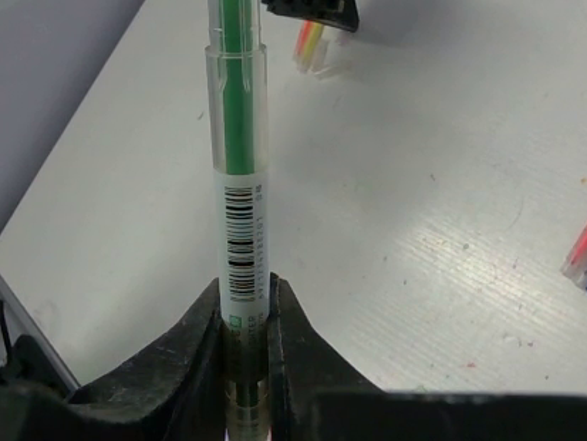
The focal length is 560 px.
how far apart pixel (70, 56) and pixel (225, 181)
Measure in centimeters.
72.8
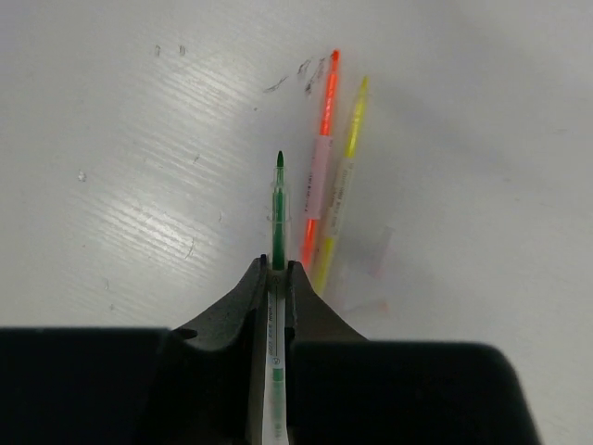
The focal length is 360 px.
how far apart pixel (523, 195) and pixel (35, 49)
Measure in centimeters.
29.3
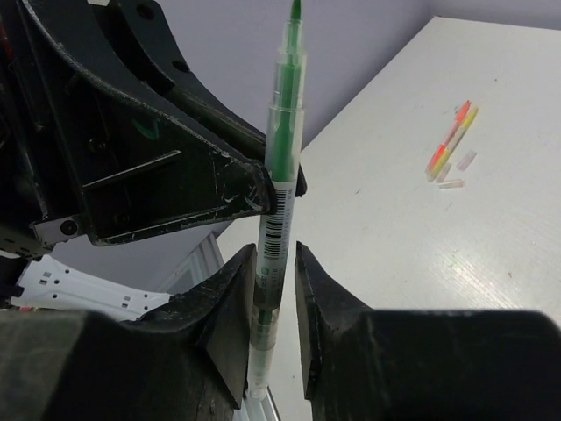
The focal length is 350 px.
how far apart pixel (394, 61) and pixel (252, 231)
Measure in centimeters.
48.0
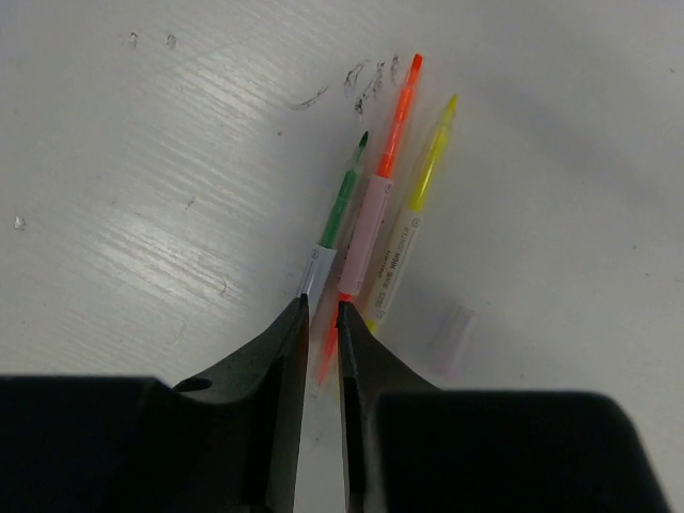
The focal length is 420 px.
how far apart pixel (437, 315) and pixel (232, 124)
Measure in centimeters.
11.6
